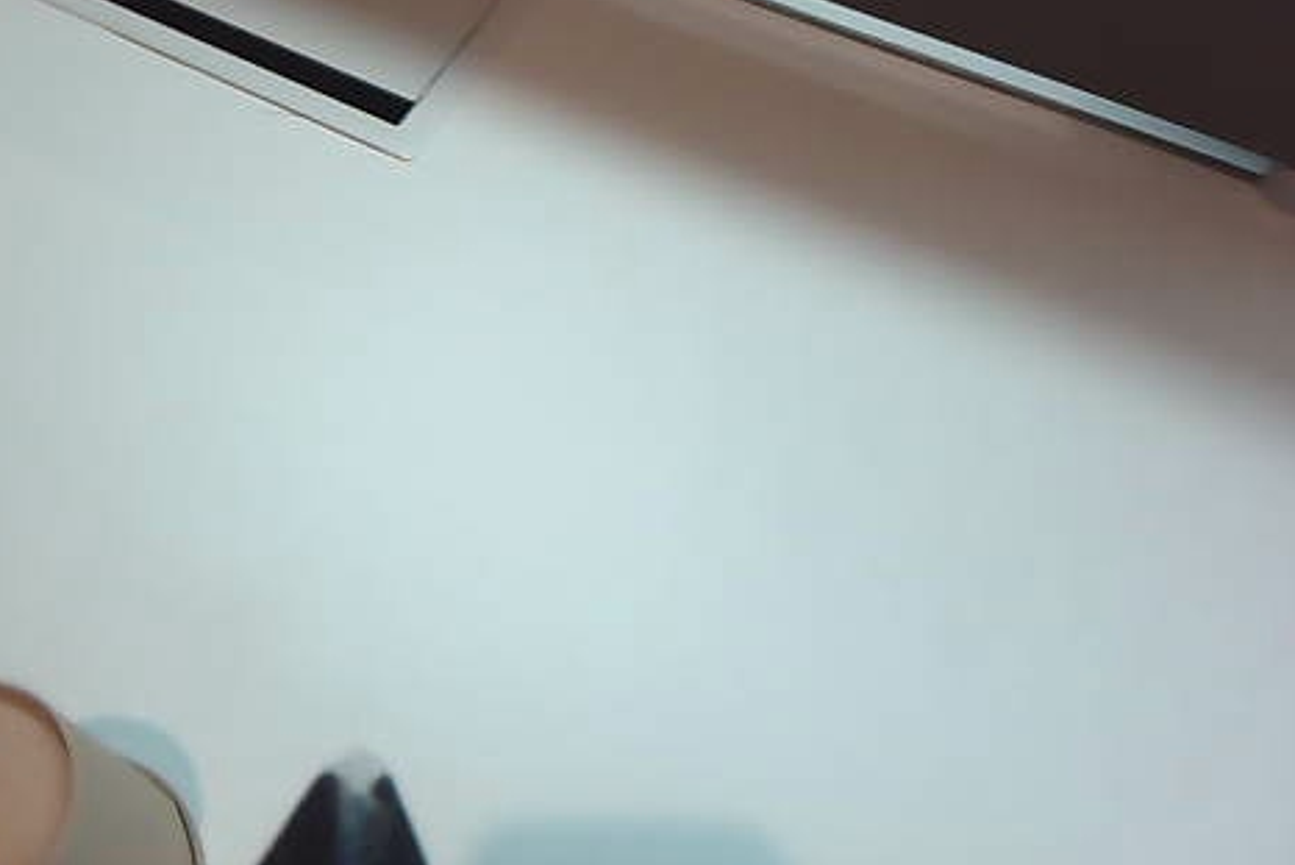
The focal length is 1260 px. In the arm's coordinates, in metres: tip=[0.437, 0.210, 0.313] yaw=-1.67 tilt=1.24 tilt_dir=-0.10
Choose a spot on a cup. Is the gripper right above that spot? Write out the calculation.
Cup: pixel (15, 858)
Going straight down, the gripper lands: below the image
Offset right in the image ≈ -0.082 m
Offset up in the image ≈ 0.040 m
Image right, in the arm's axes = (cos(yaw), sin(yaw)) = (cos(-1.67), sin(-1.67)) = (-0.099, -0.995)
Image up, in the arm's axes = (-sin(yaw), cos(yaw)) = (0.995, -0.099)
Move = offset right × image right + offset up × image up = -0.082 × (-0.099, -0.995) + 0.040 × (0.995, -0.099) = (0.048, 0.078) m
Target = tip + move = (0.437, 0.210) + (0.048, 0.078) = (0.485, 0.288) m
Distance to move = √(0.048² + 0.078²) = 0.092 m
Lined up (within 0.02 m)? 0.092 ≥ 0.02, so no
